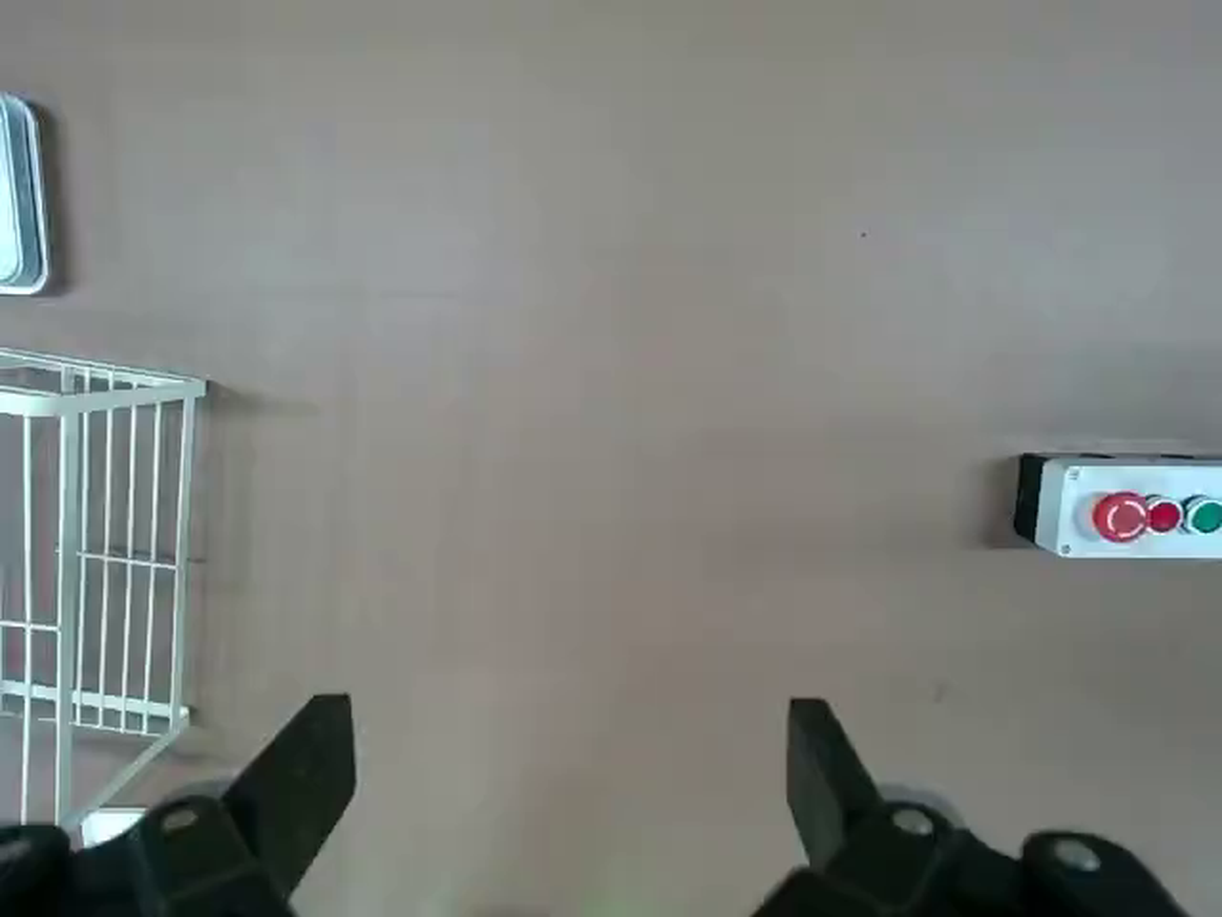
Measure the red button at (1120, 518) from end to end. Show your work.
Physical size ≈ 3.7 cm
Opposite edges: (1120, 491), (1120, 541)
Size in the image = 541 - 491 = 50 px
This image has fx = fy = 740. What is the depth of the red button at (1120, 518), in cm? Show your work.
Distance = focal length × physical size / size in the image = 740 × 3.7 / 50 = 54.8 cm
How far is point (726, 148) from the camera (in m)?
0.576
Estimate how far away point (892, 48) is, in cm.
56.1
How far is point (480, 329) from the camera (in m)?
0.602
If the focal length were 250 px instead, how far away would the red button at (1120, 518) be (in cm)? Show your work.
Distance = focal length × physical size / size in the image = 250 × 3.7 / 50 = 18.5 cm
